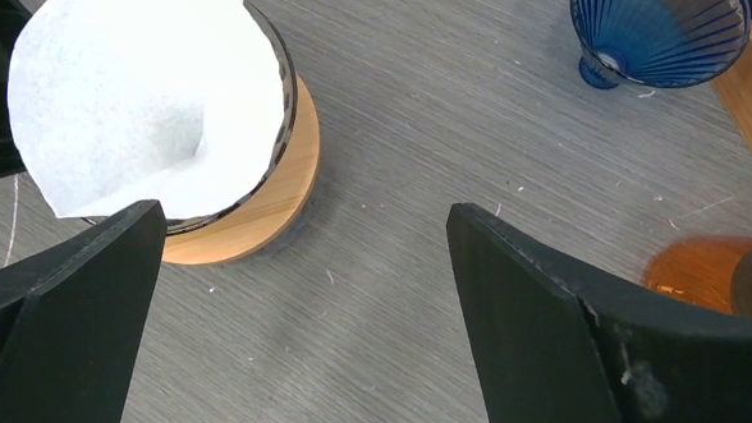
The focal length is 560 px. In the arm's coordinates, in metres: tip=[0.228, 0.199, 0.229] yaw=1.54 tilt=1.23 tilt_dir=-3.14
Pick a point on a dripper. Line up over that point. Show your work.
Dripper: pixel (289, 179)
Spot straight below the gripper: (334, 294)
Gap right in the image ≈ -0.016 m
Gap up in the image ≈ 0.042 m
Image right, in the arm's axes = (cos(yaw), sin(yaw)) = (cos(1.54), sin(1.54)) = (0.031, 1.000)
Image up, in the arm's axes = (-sin(yaw), cos(yaw)) = (-1.000, 0.031)
Move = gap right · image right + gap up · image up = -0.016 · (0.031, 1.000) + 0.042 · (-1.000, 0.031) = (-0.042, -0.015) m
New position = tip + move = (0.228, 0.199) + (-0.042, -0.015) = (0.186, 0.184) m
Length of the move = √((-0.042)² + (-0.015)²) = 0.045 m
Lined up before the move (within 0.02 m)? 0.045 ≥ 0.02, so no
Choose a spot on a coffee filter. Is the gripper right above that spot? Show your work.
Coffee filter: pixel (142, 77)
Spot straight below the gripper: (334, 294)
Gap right in the image ≈ -0.066 m
Gap up in the image ≈ 0.064 m
Image right, in the arm's axes = (cos(yaw), sin(yaw)) = (cos(1.54), sin(1.54)) = (0.031, 1.000)
Image up, in the arm's axes = (-sin(yaw), cos(yaw)) = (-1.000, 0.031)
Move = gap right · image right + gap up · image up = -0.066 · (0.031, 1.000) + 0.064 · (-1.000, 0.031) = (-0.066, -0.064) m
New position = tip + move = (0.228, 0.199) + (-0.066, -0.064) = (0.162, 0.135) m
Length of the move = √((-0.066)² + (-0.064)²) = 0.092 m
Lined up (within 0.02 m)? 0.092 ≥ 0.02, so no
